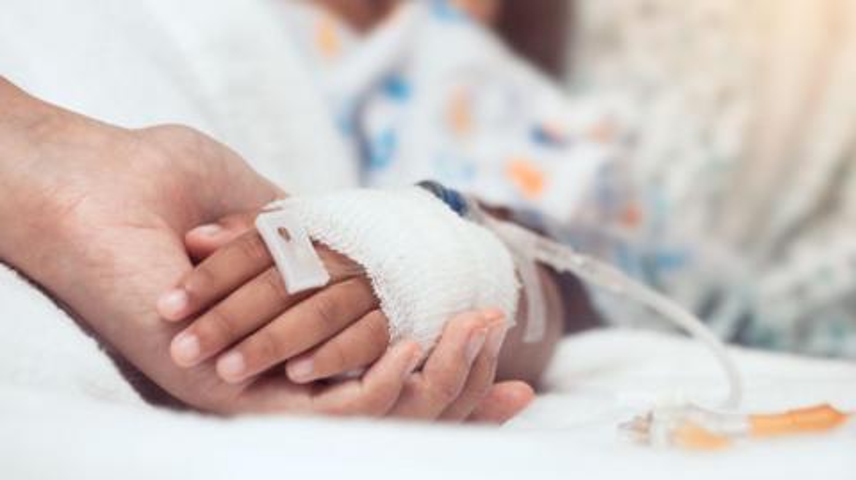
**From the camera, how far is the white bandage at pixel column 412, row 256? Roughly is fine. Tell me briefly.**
Approximately 22 inches.

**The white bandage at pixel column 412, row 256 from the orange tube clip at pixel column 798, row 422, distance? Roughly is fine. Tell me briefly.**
Somewhere around 5 inches.

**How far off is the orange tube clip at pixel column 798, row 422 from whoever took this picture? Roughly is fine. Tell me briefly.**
21 inches, roughly.

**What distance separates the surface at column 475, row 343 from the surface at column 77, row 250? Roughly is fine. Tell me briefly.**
Around 5 inches.

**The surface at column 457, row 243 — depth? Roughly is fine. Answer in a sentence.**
I'd estimate 23 inches.

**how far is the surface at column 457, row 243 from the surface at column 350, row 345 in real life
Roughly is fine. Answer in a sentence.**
It comes to 2 inches.

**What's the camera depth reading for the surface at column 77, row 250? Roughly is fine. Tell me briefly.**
About 22 inches.

